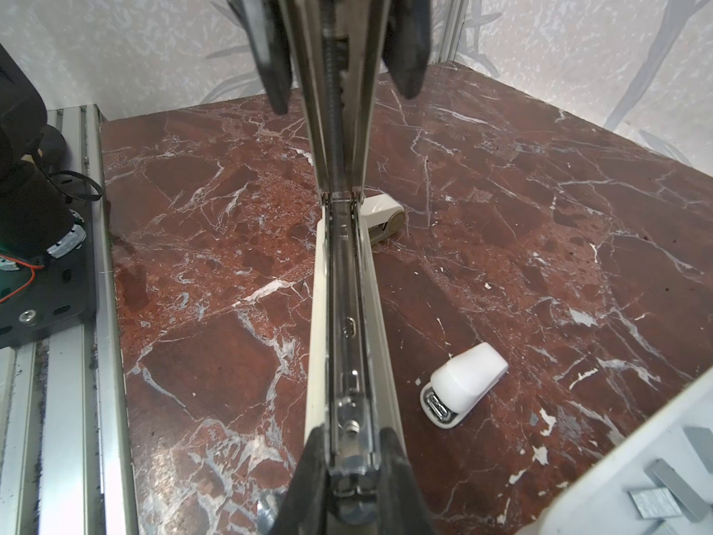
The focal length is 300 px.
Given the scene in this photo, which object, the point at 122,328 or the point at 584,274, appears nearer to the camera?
the point at 122,328

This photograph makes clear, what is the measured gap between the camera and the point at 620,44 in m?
0.491

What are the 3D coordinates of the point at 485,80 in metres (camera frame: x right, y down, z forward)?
(0.266, -0.359, 0.629)

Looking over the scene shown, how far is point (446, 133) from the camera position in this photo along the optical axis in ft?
1.537

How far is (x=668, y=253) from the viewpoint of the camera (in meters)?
0.322

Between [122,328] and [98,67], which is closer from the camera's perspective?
[122,328]

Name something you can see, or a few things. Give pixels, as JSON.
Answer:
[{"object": "opened stapler", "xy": [344, 324]}]

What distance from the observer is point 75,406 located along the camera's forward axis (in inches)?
7.56

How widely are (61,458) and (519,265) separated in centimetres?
37.3

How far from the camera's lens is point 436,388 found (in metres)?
0.184

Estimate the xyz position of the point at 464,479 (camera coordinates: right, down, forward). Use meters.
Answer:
(0.065, 0.119, 0.181)

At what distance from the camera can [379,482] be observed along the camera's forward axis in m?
0.066

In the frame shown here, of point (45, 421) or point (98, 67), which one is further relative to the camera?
point (98, 67)

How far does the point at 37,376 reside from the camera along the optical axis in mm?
203

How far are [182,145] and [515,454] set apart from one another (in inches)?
18.98

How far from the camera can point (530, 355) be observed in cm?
23.6

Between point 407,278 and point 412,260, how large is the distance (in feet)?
0.075

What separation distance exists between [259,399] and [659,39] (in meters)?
0.693
